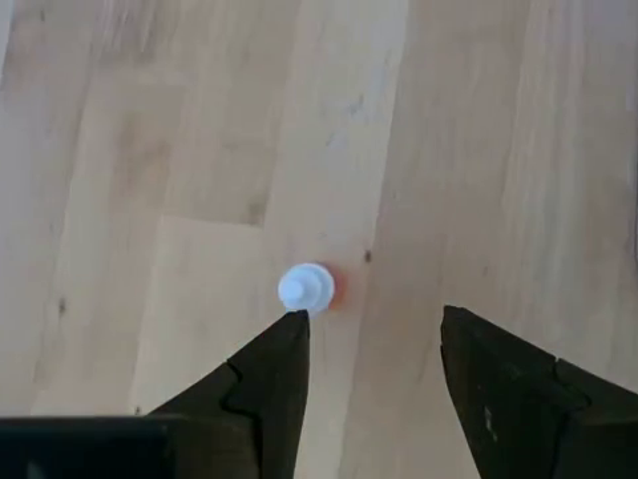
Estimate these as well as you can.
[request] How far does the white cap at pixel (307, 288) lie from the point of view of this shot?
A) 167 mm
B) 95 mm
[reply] A) 167 mm
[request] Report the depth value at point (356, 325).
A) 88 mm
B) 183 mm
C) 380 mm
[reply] B) 183 mm
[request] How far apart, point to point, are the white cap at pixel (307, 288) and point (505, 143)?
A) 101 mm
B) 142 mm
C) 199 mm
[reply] A) 101 mm
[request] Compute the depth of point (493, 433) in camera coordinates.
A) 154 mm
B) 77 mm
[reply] B) 77 mm
